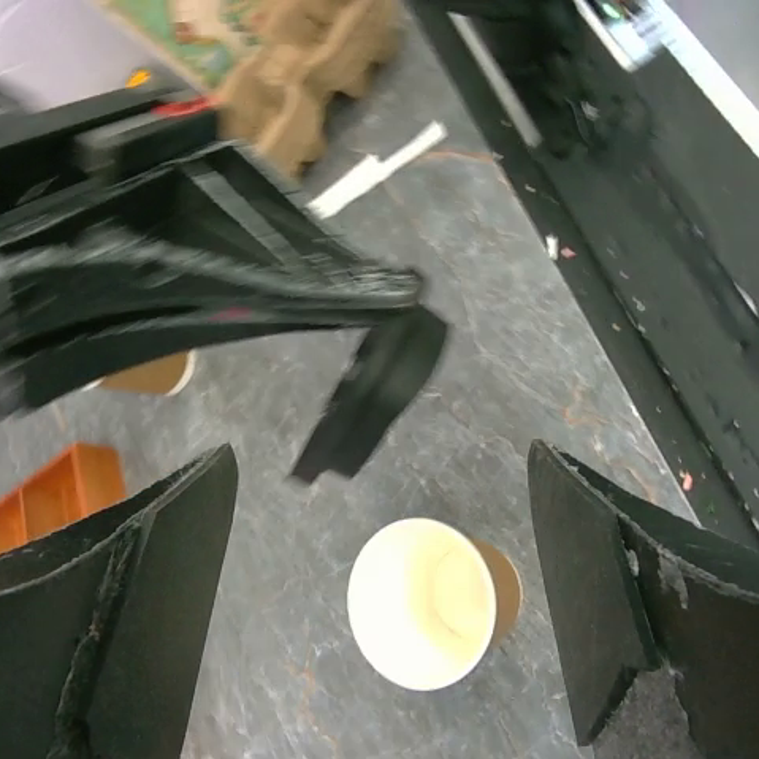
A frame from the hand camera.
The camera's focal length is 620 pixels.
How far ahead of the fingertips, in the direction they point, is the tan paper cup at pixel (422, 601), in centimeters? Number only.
6.6

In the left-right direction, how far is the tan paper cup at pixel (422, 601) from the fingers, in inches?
right: 0.9

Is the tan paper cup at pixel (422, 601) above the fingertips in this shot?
no

